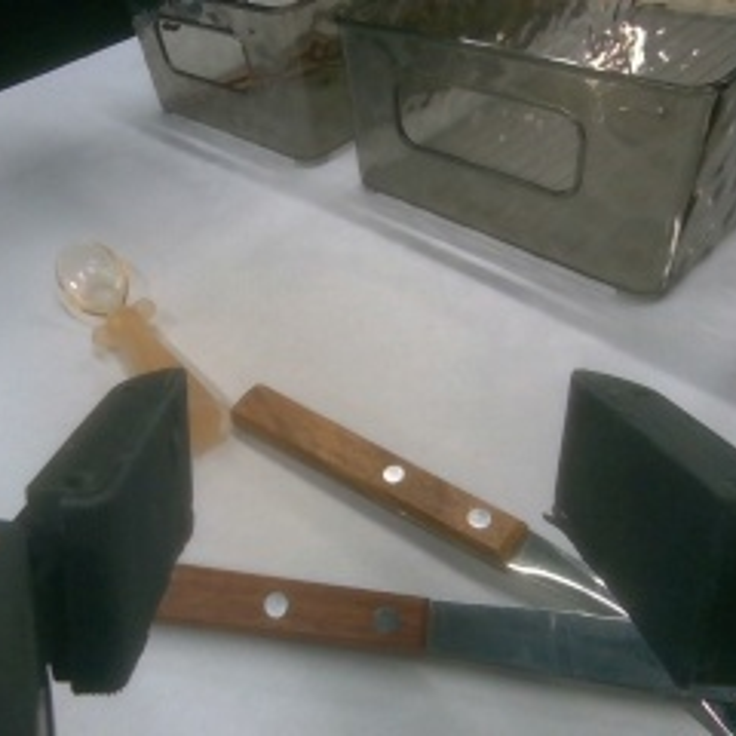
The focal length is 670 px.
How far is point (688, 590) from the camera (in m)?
0.073
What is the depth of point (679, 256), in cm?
22.2
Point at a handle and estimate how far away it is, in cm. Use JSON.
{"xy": [323, 443], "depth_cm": 19.9}
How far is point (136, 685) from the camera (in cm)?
16.6
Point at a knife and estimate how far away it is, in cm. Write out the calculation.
Location: (538, 642)
Endpoints: (457, 659), (466, 604)
Apparent size = sqrt((466 - 457)^2 + (659 - 604)^2) = 56 px
Physical size ≈ 1.2 cm
Distance = focal length * physical size / apparent size = 670 * 1.2 / 56 = 14.4 cm
